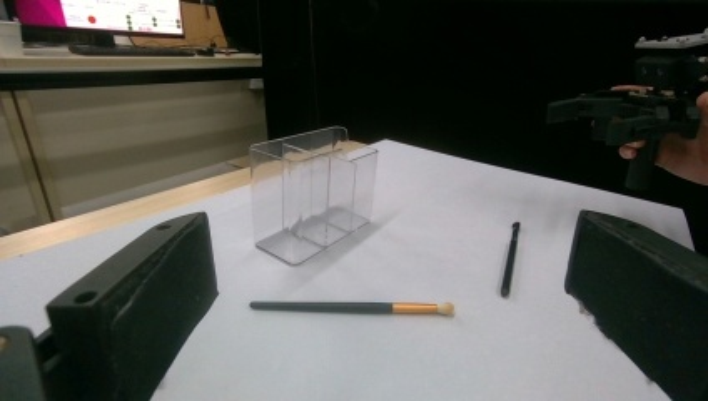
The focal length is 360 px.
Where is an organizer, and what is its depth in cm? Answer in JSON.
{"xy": [313, 169], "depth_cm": 31.0}
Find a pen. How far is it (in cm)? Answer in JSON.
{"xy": [516, 224], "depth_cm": 42.5}
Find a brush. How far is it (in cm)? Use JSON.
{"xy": [379, 308], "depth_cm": 28.1}
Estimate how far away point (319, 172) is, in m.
0.32
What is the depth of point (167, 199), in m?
0.48
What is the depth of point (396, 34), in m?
1.02
